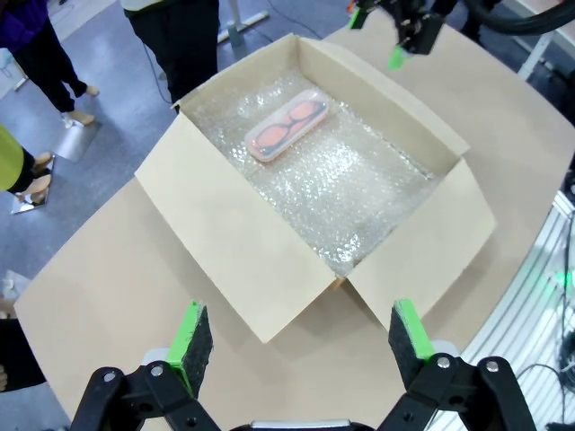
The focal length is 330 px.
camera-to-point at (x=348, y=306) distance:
458 mm
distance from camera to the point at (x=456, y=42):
653 mm
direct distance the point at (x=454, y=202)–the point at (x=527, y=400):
517 mm
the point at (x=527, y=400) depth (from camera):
489 mm
